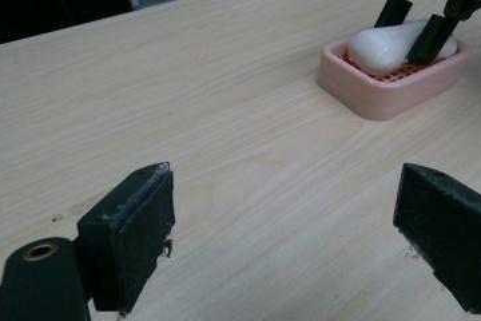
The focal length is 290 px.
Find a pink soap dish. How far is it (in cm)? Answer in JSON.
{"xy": [378, 96], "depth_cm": 23.2}
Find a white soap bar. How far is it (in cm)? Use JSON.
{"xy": [380, 46], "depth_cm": 23.8}
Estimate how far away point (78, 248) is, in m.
0.06
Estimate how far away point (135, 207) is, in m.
0.07
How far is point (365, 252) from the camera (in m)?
0.17
